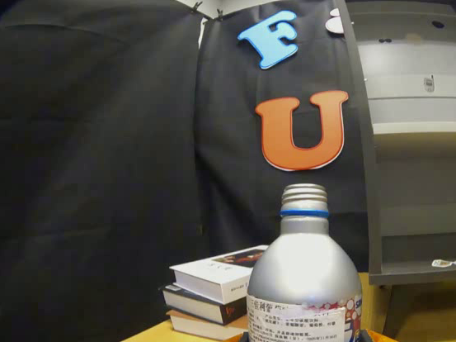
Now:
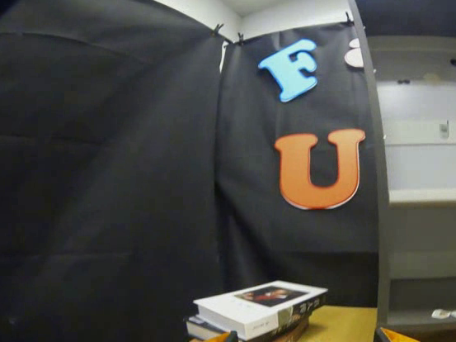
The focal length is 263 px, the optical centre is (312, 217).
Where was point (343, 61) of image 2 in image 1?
[324, 29]
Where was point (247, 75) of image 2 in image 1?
[227, 47]
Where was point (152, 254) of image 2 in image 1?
[133, 227]
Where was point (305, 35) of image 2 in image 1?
[285, 7]
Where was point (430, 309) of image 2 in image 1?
[428, 260]
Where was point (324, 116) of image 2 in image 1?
[305, 80]
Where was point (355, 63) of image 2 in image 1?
[336, 29]
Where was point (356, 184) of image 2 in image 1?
[341, 143]
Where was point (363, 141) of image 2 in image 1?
[346, 101]
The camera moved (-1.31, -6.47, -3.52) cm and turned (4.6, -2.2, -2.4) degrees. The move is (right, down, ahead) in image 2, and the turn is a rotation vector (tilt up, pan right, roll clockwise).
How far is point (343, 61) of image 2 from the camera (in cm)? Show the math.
In image 1: (324, 29)
Lens distortion: too large to triangulate
Estimated depth ≈ 87.7 cm
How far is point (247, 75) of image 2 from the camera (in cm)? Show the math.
In image 1: (227, 47)
Lens distortion: too large to triangulate
Estimated depth ≈ 95.0 cm
